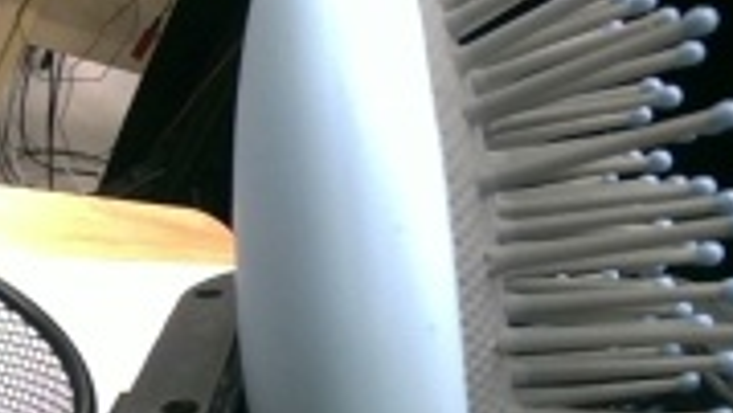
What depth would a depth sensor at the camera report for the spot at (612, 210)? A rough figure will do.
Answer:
90mm
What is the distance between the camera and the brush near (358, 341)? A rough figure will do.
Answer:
72mm
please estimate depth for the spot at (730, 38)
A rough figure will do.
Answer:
1162mm
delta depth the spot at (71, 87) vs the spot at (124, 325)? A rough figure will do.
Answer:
1323mm
